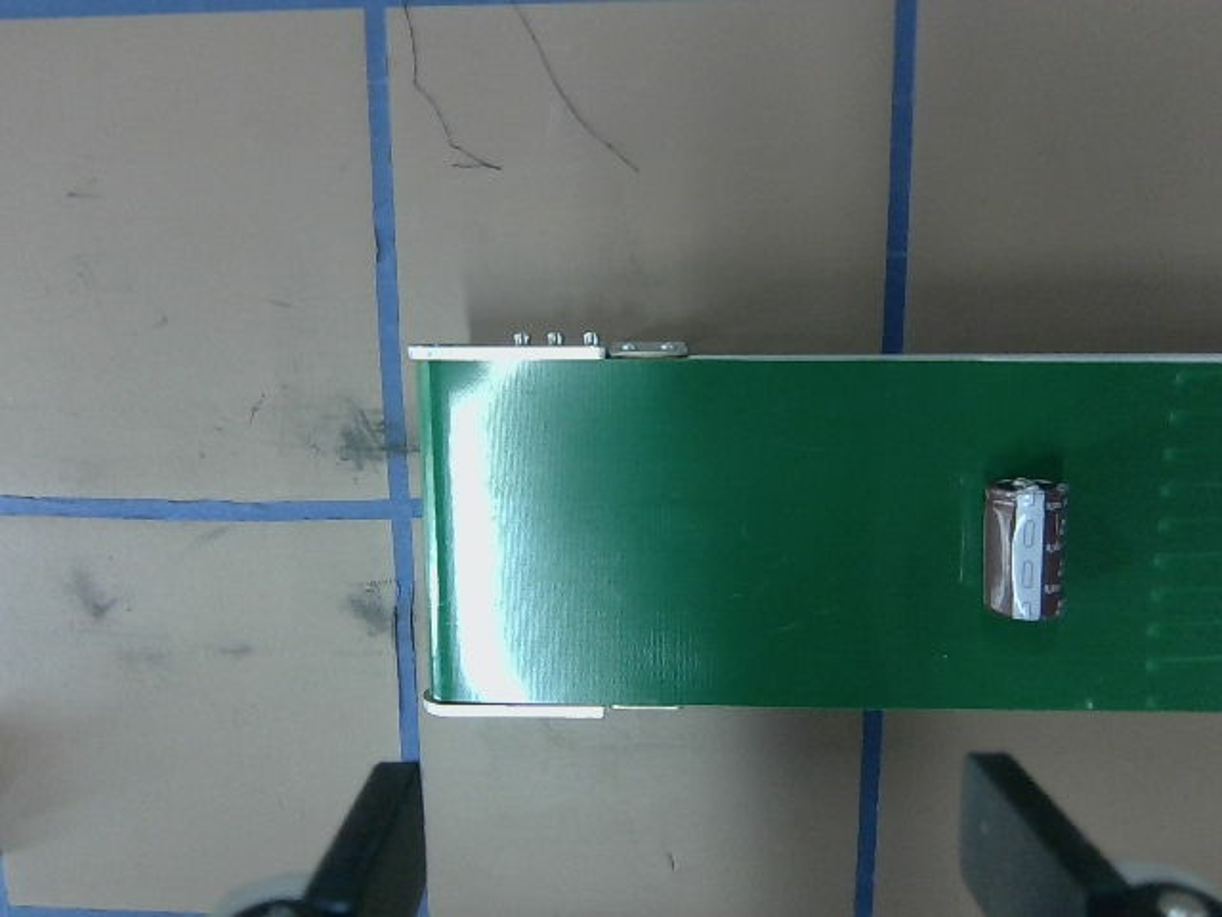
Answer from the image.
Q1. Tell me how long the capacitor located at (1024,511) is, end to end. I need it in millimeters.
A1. Approx. 56mm

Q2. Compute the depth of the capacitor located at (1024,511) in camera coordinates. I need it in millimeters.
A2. Approx. 345mm

